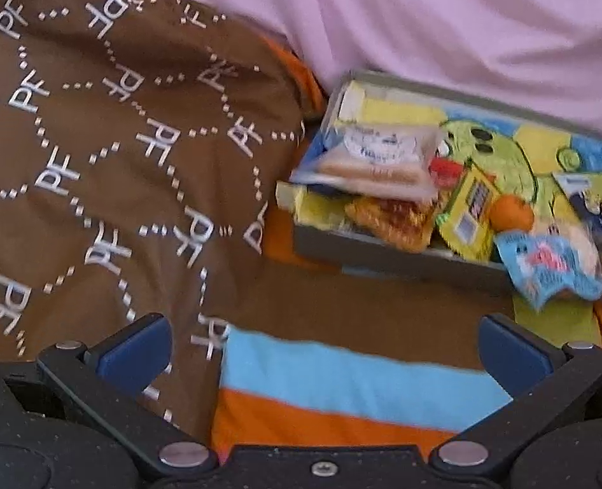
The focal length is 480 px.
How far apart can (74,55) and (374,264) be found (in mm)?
275

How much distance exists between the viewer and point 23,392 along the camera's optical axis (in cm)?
8.4

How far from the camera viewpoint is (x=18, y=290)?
24.7 cm

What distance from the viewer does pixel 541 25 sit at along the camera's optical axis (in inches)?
17.39

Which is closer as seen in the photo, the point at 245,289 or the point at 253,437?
the point at 253,437

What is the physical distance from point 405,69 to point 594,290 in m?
0.327

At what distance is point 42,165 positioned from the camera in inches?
11.27

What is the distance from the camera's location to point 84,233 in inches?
10.72

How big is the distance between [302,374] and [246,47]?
0.284 m

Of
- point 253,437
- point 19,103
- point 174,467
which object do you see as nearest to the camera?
point 174,467

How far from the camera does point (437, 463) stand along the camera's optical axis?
0.199 ft

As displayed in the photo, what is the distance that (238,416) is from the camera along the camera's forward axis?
0.877 feet

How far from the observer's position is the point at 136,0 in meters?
0.345

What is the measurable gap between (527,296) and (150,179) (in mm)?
254

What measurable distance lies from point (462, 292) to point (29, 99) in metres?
0.346

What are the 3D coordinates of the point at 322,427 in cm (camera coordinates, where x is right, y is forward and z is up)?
(1.2, 26.9, -10.9)

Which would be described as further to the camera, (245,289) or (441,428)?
(245,289)

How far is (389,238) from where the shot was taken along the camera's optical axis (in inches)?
12.68

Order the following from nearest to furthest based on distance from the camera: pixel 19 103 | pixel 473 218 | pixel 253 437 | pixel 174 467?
pixel 174 467 < pixel 253 437 < pixel 19 103 < pixel 473 218

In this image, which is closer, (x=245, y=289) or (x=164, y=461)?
(x=164, y=461)

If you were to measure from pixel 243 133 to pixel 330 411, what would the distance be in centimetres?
20.7

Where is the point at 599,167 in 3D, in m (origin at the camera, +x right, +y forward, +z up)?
(0.342, 0.463, 0.082)

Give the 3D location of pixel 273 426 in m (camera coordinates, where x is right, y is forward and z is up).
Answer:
(-0.017, 0.267, -0.107)
